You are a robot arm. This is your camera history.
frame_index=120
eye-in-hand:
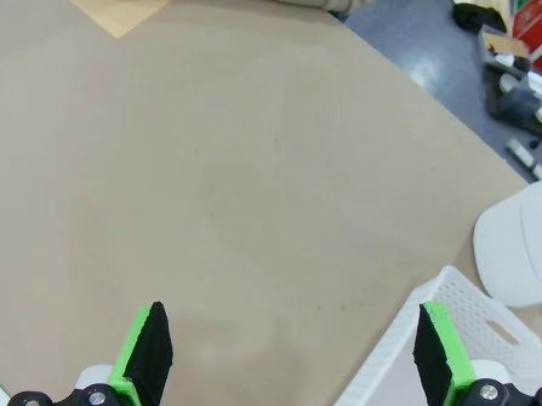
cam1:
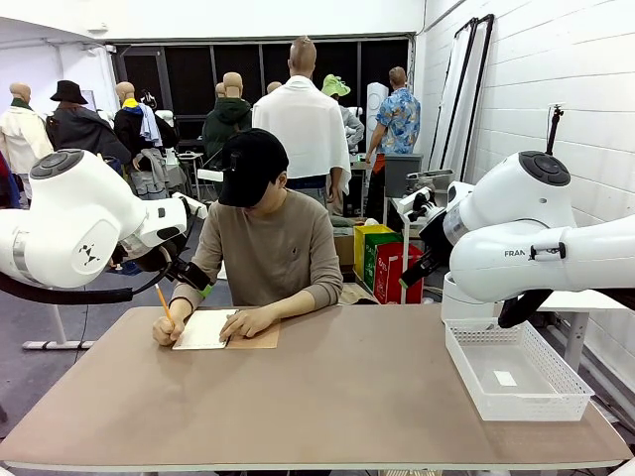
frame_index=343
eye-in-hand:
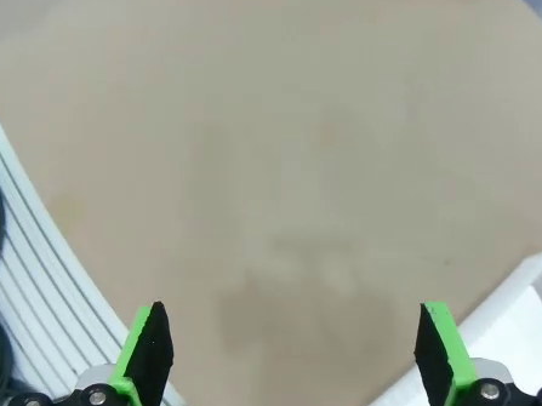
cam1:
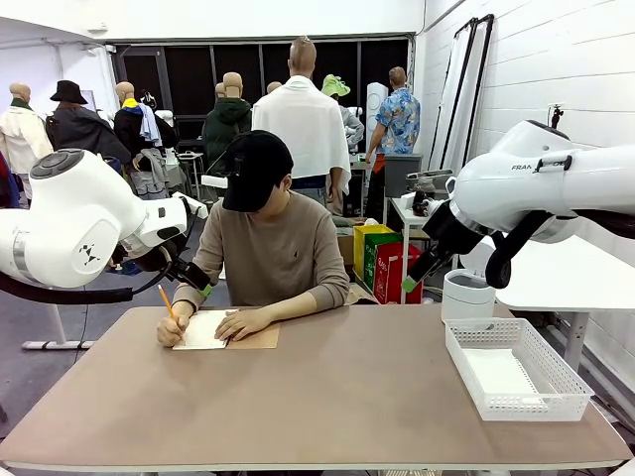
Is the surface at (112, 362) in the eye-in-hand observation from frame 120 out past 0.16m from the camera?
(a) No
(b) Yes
b

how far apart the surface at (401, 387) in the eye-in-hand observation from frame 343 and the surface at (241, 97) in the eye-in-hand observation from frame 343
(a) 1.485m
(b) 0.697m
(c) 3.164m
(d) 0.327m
d

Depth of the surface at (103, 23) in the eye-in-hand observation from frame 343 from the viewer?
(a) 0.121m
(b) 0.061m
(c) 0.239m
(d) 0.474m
d

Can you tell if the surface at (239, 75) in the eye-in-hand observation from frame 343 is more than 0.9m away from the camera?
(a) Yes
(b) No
b

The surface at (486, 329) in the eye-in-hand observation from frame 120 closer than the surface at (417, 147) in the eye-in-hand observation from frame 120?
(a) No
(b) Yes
b

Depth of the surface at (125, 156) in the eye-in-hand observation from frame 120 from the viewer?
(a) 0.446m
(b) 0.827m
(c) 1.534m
a

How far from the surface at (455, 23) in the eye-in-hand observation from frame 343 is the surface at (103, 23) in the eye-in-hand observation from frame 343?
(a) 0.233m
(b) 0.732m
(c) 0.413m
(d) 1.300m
c

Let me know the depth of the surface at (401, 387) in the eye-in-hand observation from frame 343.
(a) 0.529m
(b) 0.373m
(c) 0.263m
b

